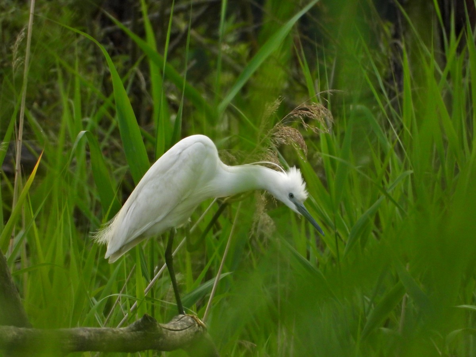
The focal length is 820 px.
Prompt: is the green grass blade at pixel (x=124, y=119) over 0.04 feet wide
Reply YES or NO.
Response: YES

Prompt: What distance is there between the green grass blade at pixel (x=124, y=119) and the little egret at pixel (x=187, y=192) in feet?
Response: Around 0.9 feet, point to point.

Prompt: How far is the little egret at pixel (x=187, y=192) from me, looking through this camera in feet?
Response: I'd estimate 5.6 feet.

